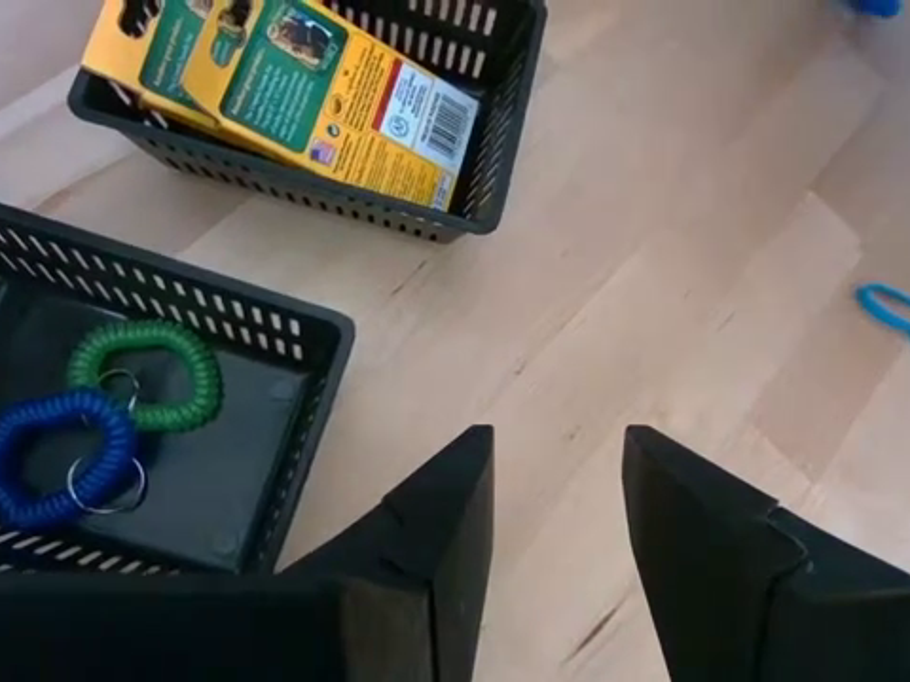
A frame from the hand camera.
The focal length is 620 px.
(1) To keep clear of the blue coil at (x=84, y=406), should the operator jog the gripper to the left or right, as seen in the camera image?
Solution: Right
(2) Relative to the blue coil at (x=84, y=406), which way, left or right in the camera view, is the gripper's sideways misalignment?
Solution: Right
